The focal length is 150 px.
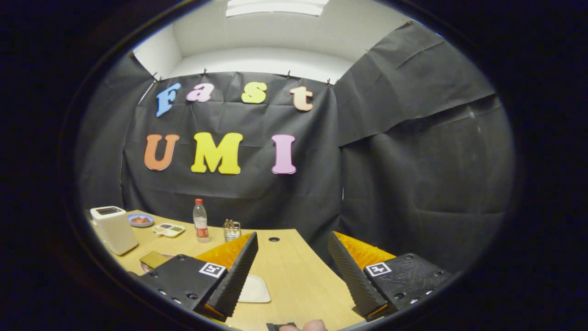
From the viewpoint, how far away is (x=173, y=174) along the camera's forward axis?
2.454 feet

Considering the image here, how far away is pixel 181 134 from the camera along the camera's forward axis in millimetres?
797

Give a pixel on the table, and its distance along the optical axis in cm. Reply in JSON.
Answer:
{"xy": [294, 276], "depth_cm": 32.3}

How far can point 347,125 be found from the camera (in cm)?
99.5

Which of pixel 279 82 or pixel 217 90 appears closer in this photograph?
pixel 217 90

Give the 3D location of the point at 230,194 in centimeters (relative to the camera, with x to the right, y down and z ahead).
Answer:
(-44.2, 20.2, 87.9)

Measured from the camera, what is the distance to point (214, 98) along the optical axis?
893 millimetres

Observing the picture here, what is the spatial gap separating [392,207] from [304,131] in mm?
811

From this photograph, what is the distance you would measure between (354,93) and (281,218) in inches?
45.27

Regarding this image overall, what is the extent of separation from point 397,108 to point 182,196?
1402mm

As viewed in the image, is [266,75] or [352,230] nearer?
[352,230]

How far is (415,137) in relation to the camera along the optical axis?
1.535 ft

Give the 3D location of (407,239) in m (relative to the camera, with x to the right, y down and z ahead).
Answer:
(0.485, 0.364, 0.436)

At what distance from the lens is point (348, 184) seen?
975mm

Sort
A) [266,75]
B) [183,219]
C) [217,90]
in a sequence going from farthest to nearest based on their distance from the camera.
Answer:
[266,75], [217,90], [183,219]

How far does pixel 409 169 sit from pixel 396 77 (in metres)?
0.55

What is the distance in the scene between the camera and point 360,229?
77.6 cm

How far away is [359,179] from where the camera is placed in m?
0.87
